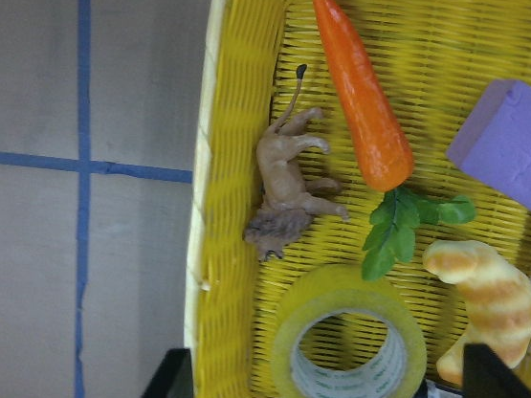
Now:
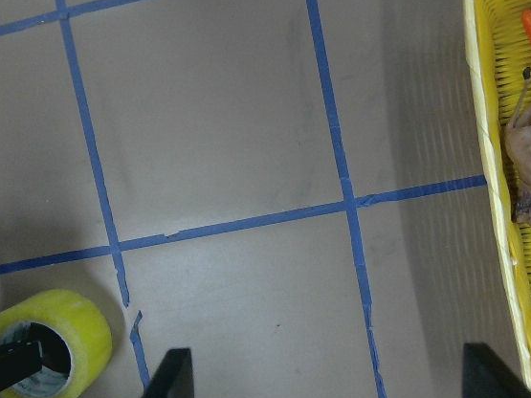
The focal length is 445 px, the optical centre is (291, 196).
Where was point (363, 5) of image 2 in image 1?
out of view
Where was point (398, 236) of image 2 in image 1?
[131, 218]
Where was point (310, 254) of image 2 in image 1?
[29, 209]
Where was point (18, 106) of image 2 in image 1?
out of view
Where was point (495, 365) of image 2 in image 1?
on the gripper
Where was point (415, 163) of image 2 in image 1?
[168, 140]
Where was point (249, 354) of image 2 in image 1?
out of view
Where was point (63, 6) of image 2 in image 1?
out of view
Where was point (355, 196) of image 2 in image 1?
[92, 158]
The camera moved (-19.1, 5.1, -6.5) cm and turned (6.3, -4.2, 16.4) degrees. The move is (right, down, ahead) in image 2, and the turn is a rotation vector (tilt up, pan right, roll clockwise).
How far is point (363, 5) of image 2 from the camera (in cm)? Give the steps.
Match in image 1: out of view, so can't triangulate
Estimated depth ≈ 40.9 cm
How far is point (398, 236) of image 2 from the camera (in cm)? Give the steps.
Match in image 1: (131, 218)
Lens distortion: small
With the camera's turn undone = (131, 218) rotated by (-6.3, 4.2, -16.4) degrees = (184, 306)
Parallax in x = 184 - 398 = -214 px
Pixels from centre = 184 - 291 = -107 px
Depth = (focal length · move right - pixels from centre · move ahead) / parallax = (445 · (-19.1) - (-107) · (-6.5)) / (-214) = (-8499.5 - 695.5) / (-214) = -9195 / (-214) = 43.0 cm
